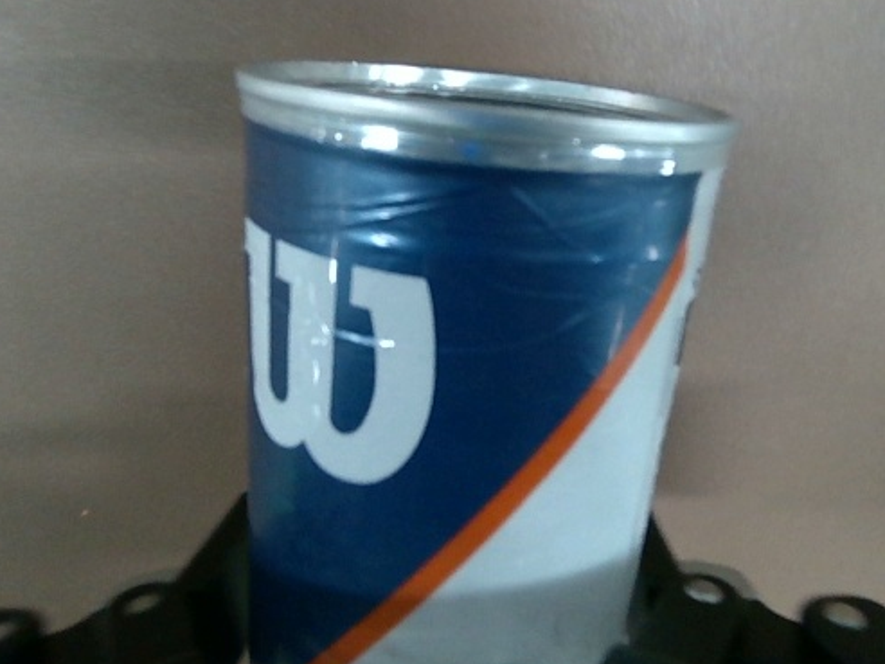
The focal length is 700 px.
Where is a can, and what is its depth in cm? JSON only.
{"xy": [473, 243], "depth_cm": 8.6}
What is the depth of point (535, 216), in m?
0.087
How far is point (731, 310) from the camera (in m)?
0.158
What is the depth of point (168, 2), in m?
0.137
